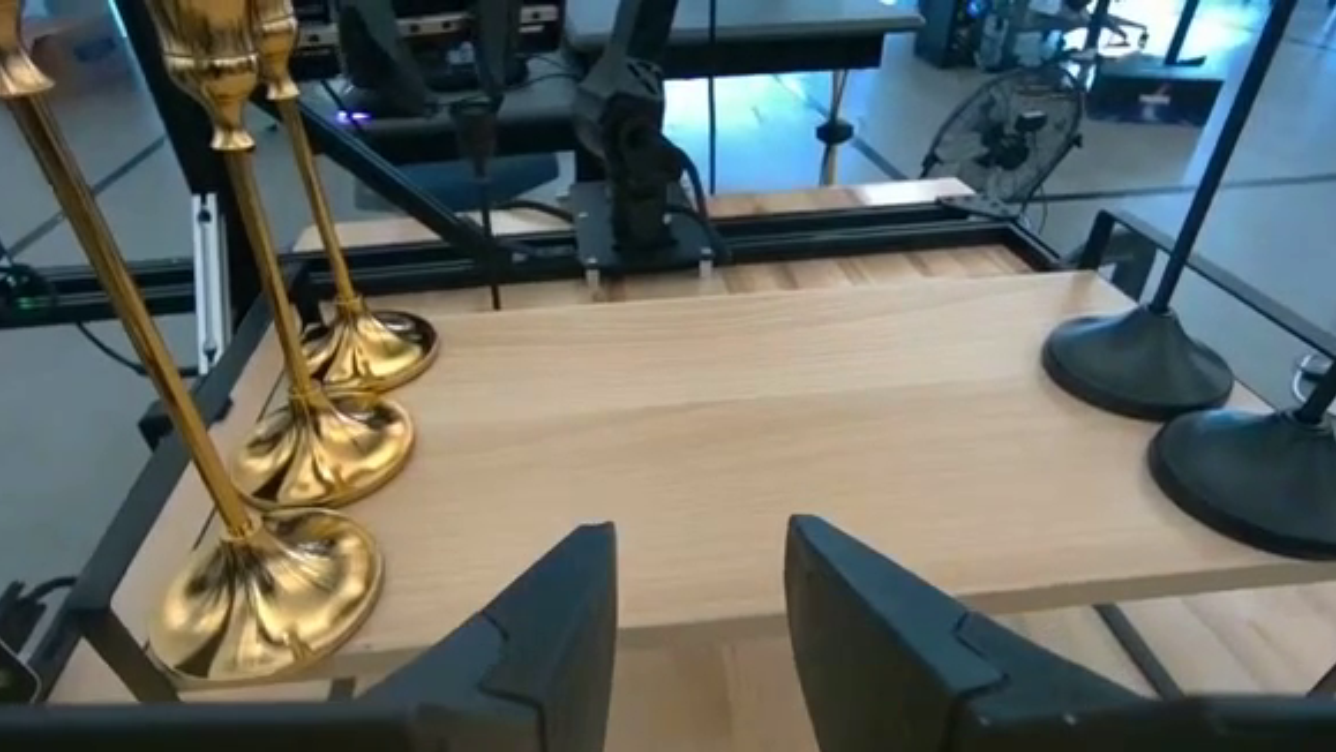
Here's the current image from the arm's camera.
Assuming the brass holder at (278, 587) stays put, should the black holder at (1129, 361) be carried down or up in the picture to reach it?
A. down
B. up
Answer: A
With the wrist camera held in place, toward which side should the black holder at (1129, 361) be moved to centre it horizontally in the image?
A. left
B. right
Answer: A
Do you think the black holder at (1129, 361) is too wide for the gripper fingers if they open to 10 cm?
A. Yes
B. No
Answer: B
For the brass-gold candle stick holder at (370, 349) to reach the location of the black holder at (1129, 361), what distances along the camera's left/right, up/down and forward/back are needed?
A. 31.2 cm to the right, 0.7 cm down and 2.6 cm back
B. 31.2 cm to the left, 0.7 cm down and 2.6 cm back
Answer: A
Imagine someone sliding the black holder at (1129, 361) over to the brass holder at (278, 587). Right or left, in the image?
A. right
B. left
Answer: B
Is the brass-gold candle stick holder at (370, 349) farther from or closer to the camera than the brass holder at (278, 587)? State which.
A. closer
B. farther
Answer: B
